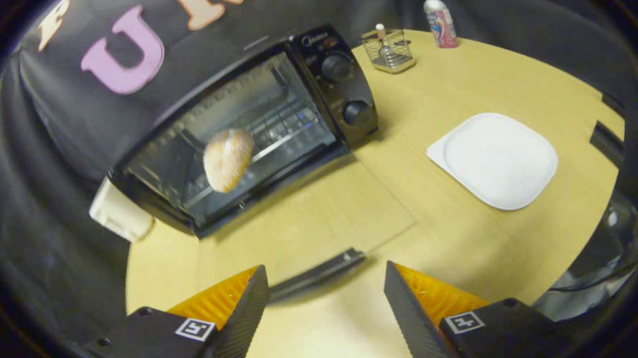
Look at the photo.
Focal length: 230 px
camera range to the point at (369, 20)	60.3 centimetres.
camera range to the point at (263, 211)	34.0 centimetres.
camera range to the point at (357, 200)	28.4 centimetres.
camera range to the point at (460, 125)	28.5 centimetres.
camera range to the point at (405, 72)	44.4 centimetres.
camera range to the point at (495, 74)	32.5 centimetres.
